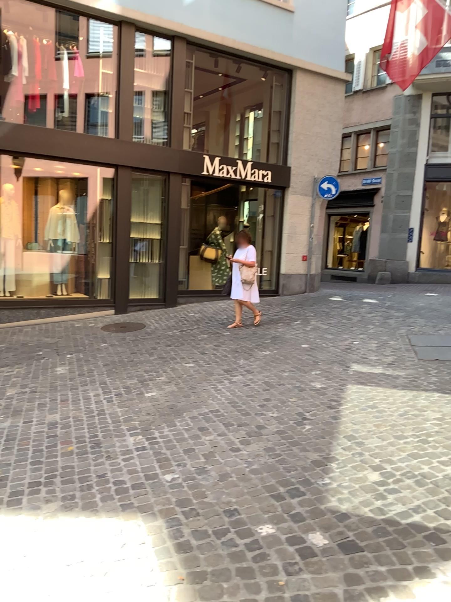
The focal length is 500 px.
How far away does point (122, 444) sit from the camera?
362cm

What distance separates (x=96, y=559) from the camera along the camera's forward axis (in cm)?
233

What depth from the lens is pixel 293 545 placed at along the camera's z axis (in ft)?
7.78

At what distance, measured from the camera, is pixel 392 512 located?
2.59m

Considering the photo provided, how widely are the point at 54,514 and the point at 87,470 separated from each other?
511 mm

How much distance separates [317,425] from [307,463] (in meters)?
0.65

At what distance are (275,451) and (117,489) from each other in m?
1.07

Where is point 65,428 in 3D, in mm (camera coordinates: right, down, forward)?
(-1285, 1029, 3990)

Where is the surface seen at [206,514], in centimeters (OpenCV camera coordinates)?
(-11, 115, 267)

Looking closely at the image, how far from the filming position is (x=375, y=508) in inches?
104

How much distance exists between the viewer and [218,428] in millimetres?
3875

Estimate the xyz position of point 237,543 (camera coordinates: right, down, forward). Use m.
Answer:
(0.05, 1.18, 2.41)

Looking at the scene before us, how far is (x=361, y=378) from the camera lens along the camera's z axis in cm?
494

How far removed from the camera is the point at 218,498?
2.82 metres

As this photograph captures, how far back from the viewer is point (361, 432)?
11.9ft
